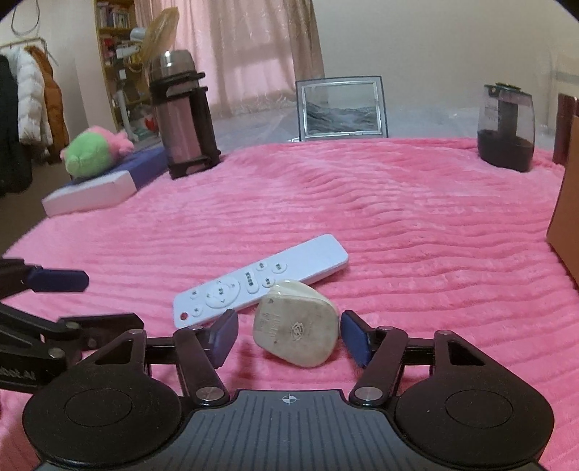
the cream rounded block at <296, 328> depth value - 6 inches
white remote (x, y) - <261, 278>
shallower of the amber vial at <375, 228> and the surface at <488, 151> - not visible
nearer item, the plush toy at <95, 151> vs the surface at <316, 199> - the surface at <316, 199>
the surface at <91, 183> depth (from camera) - 20 inches
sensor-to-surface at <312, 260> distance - 8 inches
